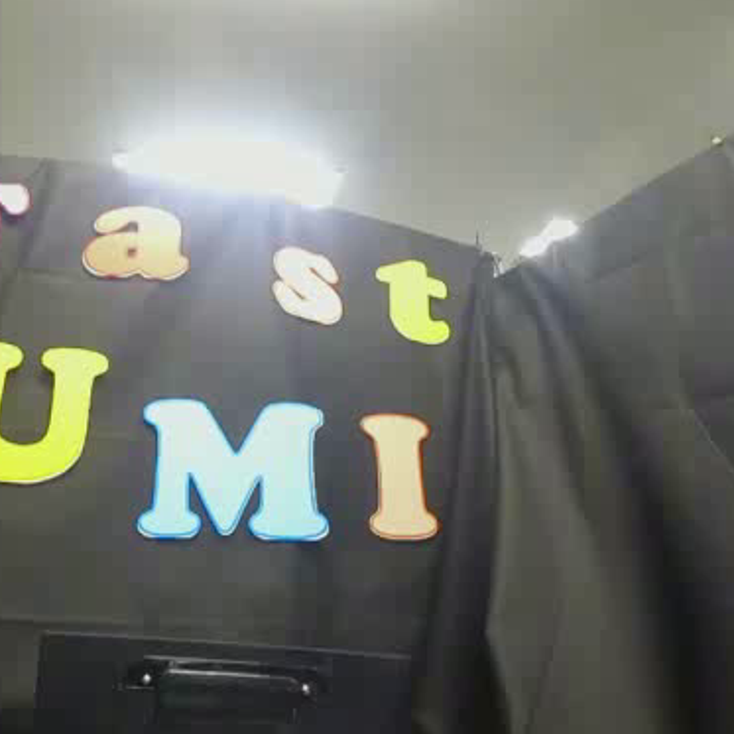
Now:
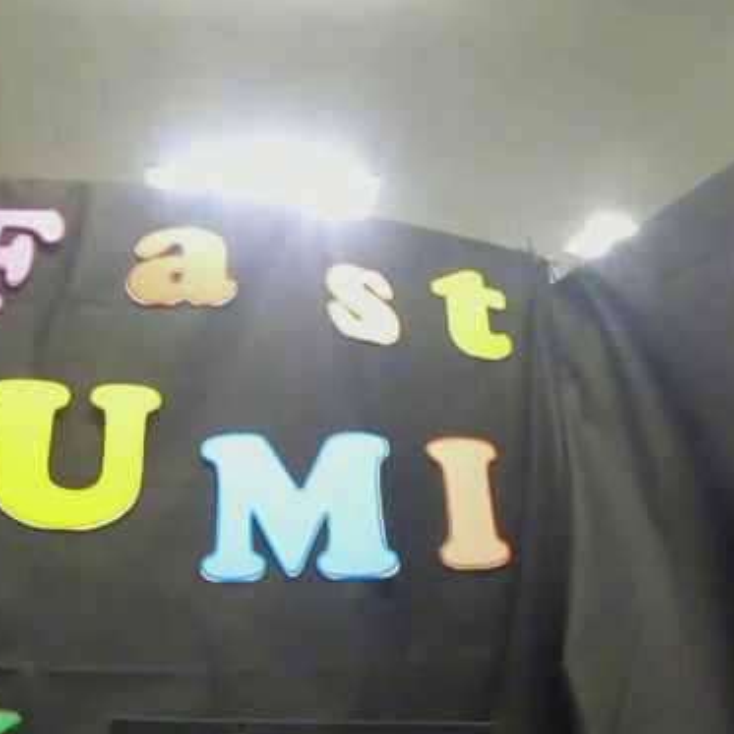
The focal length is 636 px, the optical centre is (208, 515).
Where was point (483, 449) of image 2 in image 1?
[415, 426]
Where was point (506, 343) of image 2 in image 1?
[445, 329]
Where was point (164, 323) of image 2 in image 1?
[116, 294]
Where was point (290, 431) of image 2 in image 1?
[229, 400]
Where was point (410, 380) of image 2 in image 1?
[348, 359]
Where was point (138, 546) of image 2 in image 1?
[79, 501]
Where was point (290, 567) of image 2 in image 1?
[223, 527]
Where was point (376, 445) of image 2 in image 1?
[312, 416]
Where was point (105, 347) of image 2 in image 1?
[58, 314]
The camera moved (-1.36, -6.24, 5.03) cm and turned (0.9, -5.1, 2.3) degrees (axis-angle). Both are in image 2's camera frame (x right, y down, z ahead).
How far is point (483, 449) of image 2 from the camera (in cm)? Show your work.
Same point in image 1: (415, 426)
Lens distortion: too large to triangulate
Depth ≈ 120.8 cm
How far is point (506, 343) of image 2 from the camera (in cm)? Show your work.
Same point in image 1: (445, 329)
Lens distortion: too large to triangulate
Depth ≈ 128.9 cm
